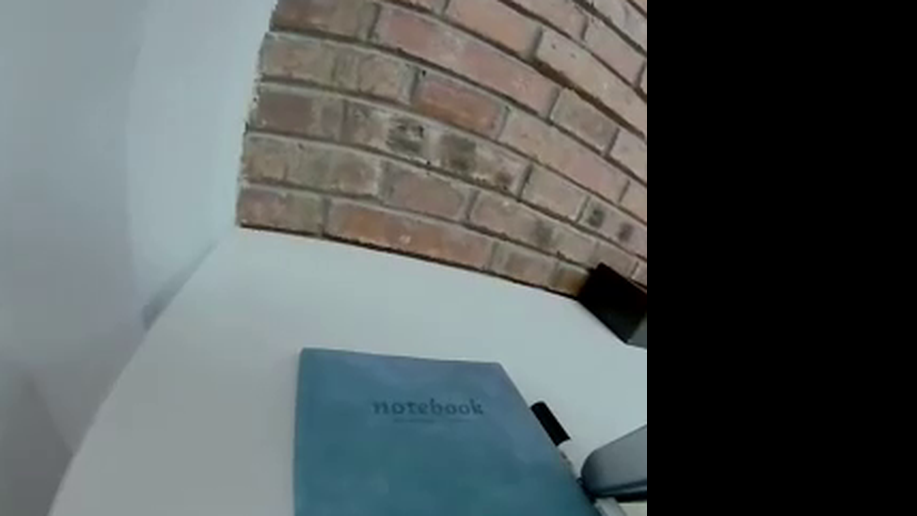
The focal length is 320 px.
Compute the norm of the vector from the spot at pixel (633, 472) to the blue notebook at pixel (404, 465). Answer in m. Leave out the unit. 0.112
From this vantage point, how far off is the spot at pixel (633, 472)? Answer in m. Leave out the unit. 0.073
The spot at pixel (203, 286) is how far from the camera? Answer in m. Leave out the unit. 0.293
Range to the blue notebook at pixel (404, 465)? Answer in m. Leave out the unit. 0.127
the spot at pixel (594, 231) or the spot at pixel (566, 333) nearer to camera spot at pixel (566, 333)
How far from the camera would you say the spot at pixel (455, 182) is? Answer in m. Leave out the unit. 0.416
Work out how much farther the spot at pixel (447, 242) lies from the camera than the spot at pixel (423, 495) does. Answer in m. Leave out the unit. 0.331
